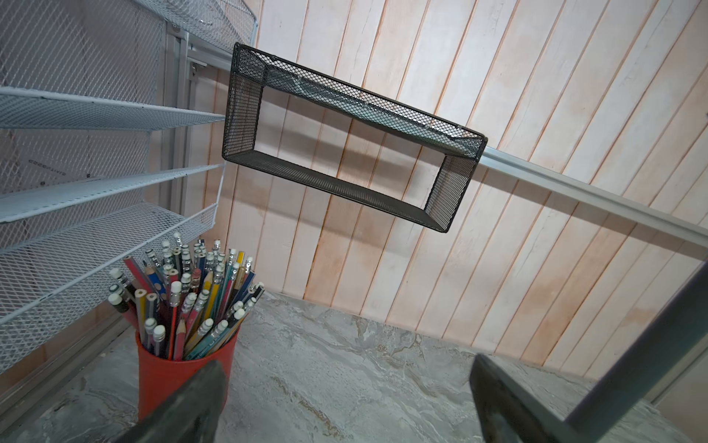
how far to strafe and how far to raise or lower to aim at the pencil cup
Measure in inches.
Left 7 inches; down 5 inches
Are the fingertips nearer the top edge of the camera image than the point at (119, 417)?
Yes
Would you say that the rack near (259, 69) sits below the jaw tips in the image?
No
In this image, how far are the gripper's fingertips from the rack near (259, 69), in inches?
13 inches
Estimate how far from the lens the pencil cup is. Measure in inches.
9 inches
